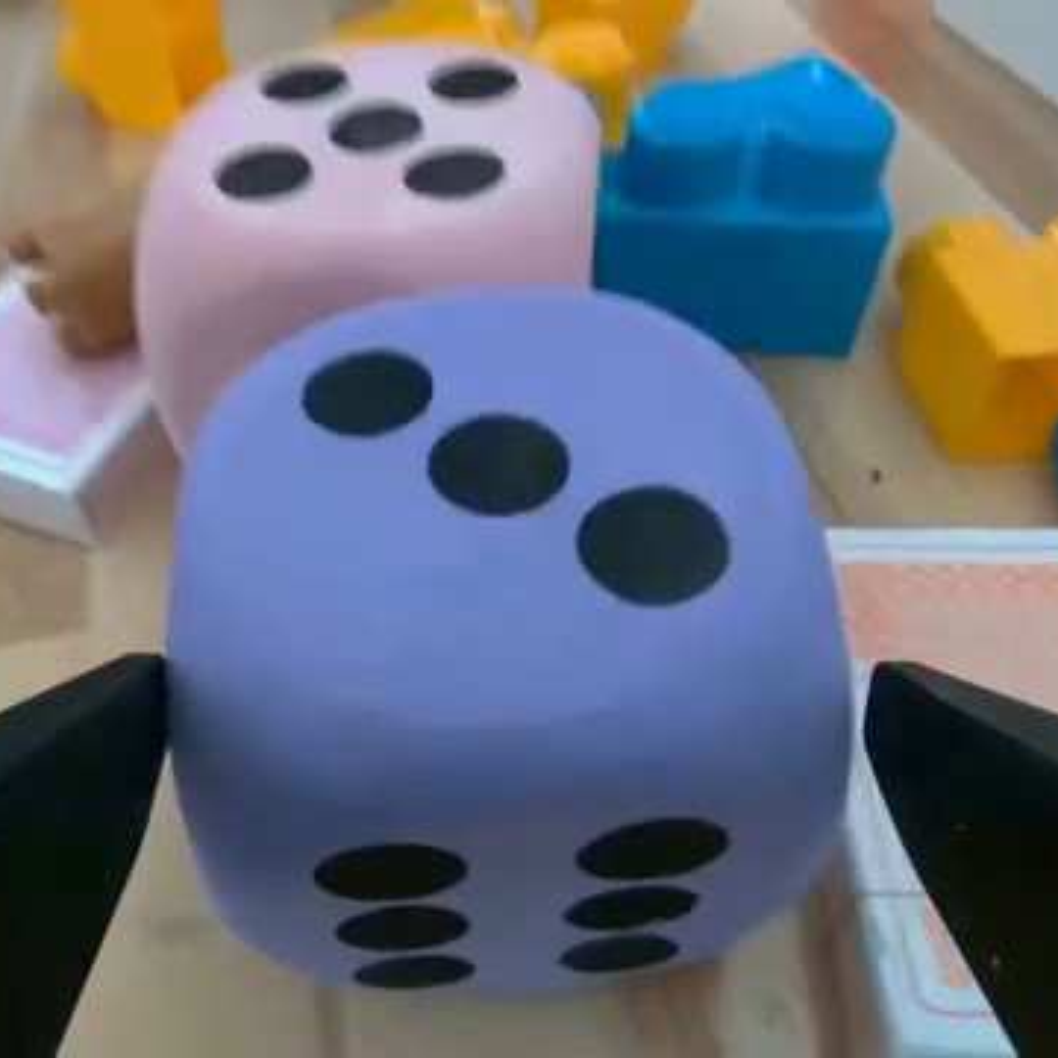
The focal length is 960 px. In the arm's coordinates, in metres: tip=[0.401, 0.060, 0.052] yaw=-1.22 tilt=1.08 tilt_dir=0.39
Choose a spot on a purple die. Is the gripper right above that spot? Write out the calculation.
Purple die: at (492, 559)
Spot straight below the gripper: (526, 695)
Offset right in the picture ≈ -0.003 m
Offset up in the picture ≈ 0.004 m
Picture right, in the arm's axes = (cos(yaw), sin(yaw)) = (cos(-1.22), sin(-1.22)) = (0.344, -0.939)
Picture up, in the arm's axes = (-sin(yaw), cos(yaw)) = (0.939, 0.344)
Move = offset right × picture right + offset up × picture up = -0.003 × (0.344, -0.939) + 0.004 × (0.939, 0.344) = (0.003, 0.004) m
Target = tip + move = (0.401, 0.060) + (0.003, 0.004) = (0.404, 0.064) m
Distance to move = √(0.003² + 0.004²) = 0.005 m
Lined up (within 0.02 m)? 0.005 < 0.02, so yes
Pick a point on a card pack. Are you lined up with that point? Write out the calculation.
Card pack: at (1021, 636)
Spot straight below the gripper: (526, 695)
Offset right in the picture ≈ 0.086 m
Offset up in the picture ≈ 0.035 m
Picture right, in the arm's axes = (cos(yaw), sin(yaw)) = (cos(-1.22), sin(-1.22)) = (0.344, -0.939)
Picture up, in the arm's axes = (-sin(yaw), cos(yaw)) = (0.939, 0.344)
Move = offset right × picture right + offset up × picture up = 0.086 × (0.344, -0.939) + 0.035 × (0.939, 0.344) = (0.062, -0.069) m
Target = tip + move = (0.401, 0.060) + (0.062, -0.069) = (0.463, -0.009) m
Distance to move = √(0.062² + (-0.069)²) = 0.093 m
Lined up (within 0.02 m)? 0.093 ≥ 0.02, so no
